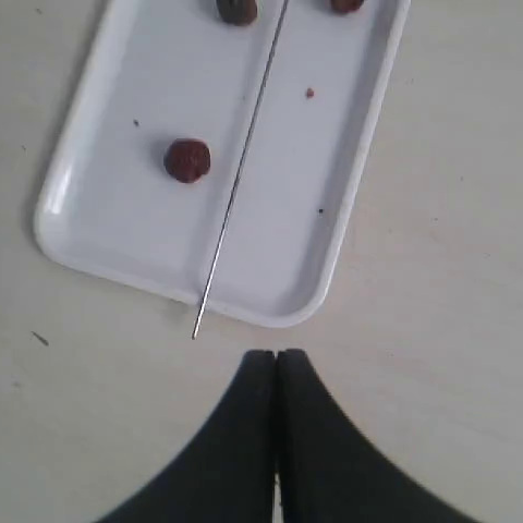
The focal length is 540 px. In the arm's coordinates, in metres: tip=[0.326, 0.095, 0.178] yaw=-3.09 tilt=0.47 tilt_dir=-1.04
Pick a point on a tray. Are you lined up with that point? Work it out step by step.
Tray: pixel (171, 73)
Going straight down, the gripper lands at: (343, 320)
Offset right in the image ≈ -0.113 m
Offset up in the image ≈ 0.153 m
Image right, in the arm's axes = (cos(yaw), sin(yaw)) = (cos(-3.09), sin(-3.09)) = (-0.999, -0.052)
Image up, in the arm's axes = (-sin(yaw), cos(yaw)) = (0.052, -0.999)
Move = offset right * image right + offset up * image up = -0.113 * (-0.999, -0.052) + 0.153 * (0.052, -0.999) = (0.121, -0.147) m
Goal = tip + move = (0.326, 0.095) + (0.121, -0.147) = (0.447, -0.052) m
Distance to move = sqrt(0.121^2 + (-0.147)^2) = 0.190 m
Lined up (within 0.02 m)? 0.190 >= 0.02, so no
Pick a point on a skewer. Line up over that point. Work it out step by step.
Skewer: pixel (270, 57)
Going straight down, the gripper lands at: (343, 320)
Offset right in the image ≈ -0.048 m
Offset up in the image ≈ 0.160 m
Image right, in the arm's axes = (cos(yaw), sin(yaw)) = (cos(-3.09), sin(-3.09)) = (-0.999, -0.052)
Image up, in the arm's axes = (-sin(yaw), cos(yaw)) = (0.052, -0.999)
Move = offset right * image right + offset up * image up = -0.048 * (-0.999, -0.052) + 0.160 * (0.052, -0.999) = (0.056, -0.157) m
Goal = tip + move = (0.326, 0.095) + (0.056, -0.157) = (0.382, -0.062) m
Distance to move = sqrt(0.056^2 + (-0.157)^2) = 0.167 m
Lined up before the move (within 0.02 m)? 0.167 >= 0.02, so no
